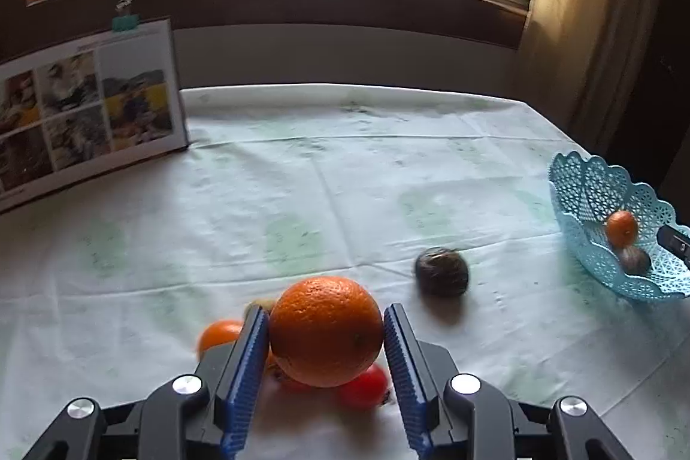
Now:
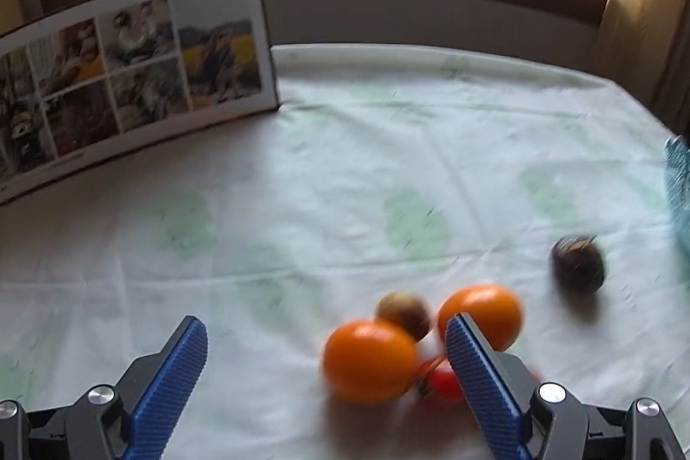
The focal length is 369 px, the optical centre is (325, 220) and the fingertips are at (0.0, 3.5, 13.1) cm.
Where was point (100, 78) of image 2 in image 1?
[38, 123]
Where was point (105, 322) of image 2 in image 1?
[42, 329]
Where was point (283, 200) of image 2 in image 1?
[183, 227]
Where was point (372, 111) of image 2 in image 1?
[269, 146]
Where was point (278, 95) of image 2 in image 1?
[188, 136]
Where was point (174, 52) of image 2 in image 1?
[98, 100]
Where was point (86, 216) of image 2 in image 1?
[27, 243]
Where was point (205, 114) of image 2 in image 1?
[125, 154]
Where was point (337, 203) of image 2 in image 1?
[227, 229]
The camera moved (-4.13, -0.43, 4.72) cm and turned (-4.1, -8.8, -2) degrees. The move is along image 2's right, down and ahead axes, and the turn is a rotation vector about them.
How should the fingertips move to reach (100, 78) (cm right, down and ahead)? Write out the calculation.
Same point in image 1: (38, 123)
Lens distortion: too large to triangulate
Depth by eye ≈ 25.0 cm
Right of the camera ≈ -18.7 cm
Down from the camera ≈ -11.9 cm
Offset = (right, down, depth) - fingertips = (-18.7, -11.9, 25.0) - (0.0, 3.5, 13.1) = (-18.7, -15.4, 11.9) cm
Would the fingertips close on that exact spot? no
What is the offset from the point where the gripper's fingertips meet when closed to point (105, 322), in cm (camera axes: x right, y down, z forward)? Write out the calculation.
Same point in image 1: (42, 329)
Lens distortion: too large to triangulate
Depth by eye ≈ 17.5 cm
Right of the camera ≈ -12.3 cm
Down from the camera ≈ 5.7 cm
Offset = (right, down, depth) - fingertips = (-12.3, 5.7, 17.5) - (0.0, 3.5, 13.1) = (-12.3, 2.2, 4.4) cm
Would the fingertips close on that exact spot? no
